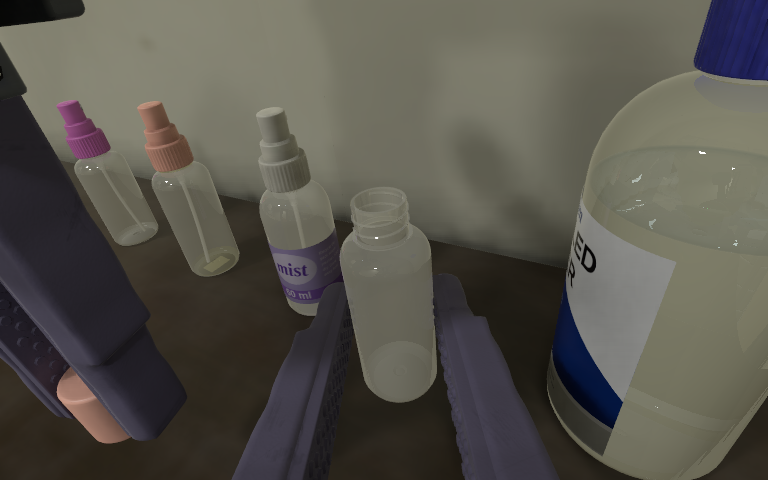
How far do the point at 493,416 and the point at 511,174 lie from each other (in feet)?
0.607

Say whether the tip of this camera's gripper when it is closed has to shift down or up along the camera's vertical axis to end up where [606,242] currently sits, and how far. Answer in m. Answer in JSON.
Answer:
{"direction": "up", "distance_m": 0.023}

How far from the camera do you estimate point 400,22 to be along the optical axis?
0.746 ft

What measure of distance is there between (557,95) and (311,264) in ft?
0.508

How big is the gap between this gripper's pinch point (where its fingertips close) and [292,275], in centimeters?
7.4

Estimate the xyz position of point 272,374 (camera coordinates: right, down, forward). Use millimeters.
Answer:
(-57, 68, 206)

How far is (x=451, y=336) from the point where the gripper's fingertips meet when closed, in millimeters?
52

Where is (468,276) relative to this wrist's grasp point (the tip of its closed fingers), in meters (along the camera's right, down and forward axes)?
(0.049, -0.001, 0.086)

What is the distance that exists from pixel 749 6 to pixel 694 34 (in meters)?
0.110

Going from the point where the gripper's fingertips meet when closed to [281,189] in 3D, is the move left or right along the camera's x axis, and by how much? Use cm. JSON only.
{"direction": "left", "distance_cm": 5.3}

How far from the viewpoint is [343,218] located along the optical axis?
33.8cm

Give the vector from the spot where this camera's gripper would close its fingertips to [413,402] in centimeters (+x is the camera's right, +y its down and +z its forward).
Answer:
(1.0, 5.1, 1.8)

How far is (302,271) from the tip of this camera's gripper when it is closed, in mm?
68

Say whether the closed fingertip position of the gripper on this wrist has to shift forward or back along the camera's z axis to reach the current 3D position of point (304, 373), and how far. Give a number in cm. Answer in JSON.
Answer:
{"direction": "back", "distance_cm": 6.1}

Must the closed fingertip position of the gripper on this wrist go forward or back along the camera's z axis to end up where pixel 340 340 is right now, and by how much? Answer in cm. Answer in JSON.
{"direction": "back", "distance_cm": 3.9}

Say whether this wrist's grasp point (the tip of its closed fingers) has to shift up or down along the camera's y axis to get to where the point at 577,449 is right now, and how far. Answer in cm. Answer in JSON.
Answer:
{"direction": "down", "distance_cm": 5.9}

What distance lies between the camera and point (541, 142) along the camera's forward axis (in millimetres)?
226

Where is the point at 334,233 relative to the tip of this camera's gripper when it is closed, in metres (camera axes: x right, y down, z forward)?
(-0.030, -0.027, 0.055)

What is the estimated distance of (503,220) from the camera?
0.867 feet

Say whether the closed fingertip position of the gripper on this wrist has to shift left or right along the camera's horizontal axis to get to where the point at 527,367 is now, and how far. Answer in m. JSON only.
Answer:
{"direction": "right", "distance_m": 0.065}
